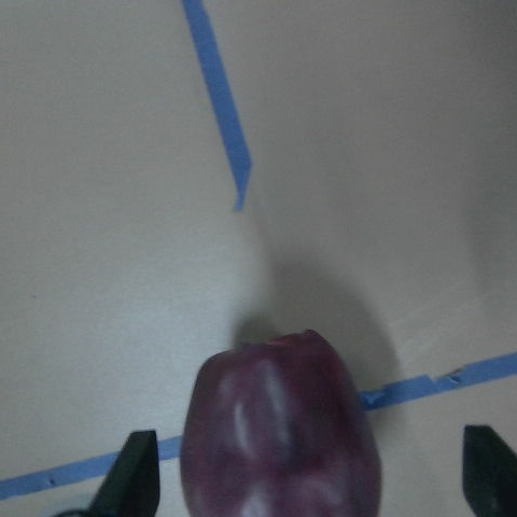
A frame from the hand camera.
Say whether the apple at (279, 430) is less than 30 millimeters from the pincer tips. yep
